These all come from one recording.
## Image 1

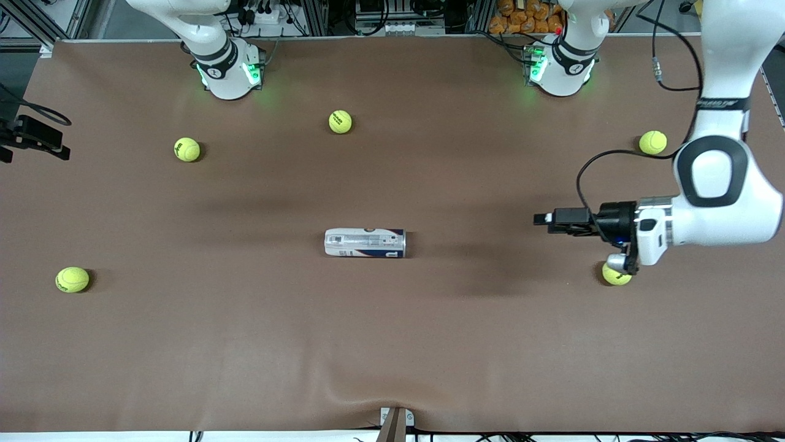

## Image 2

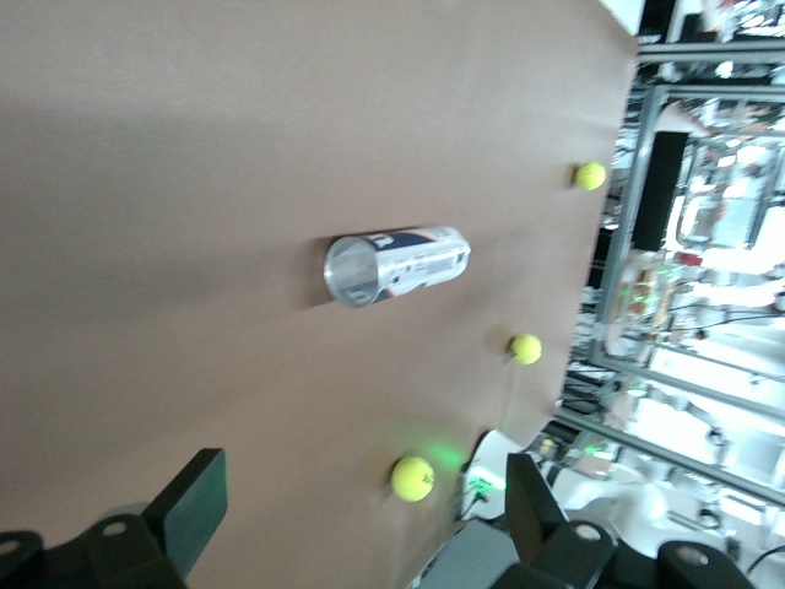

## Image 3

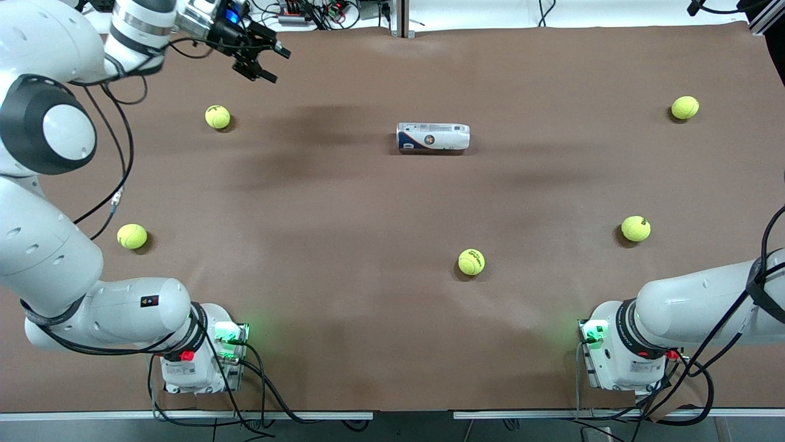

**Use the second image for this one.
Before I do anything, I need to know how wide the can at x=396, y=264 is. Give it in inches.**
~2.8 inches

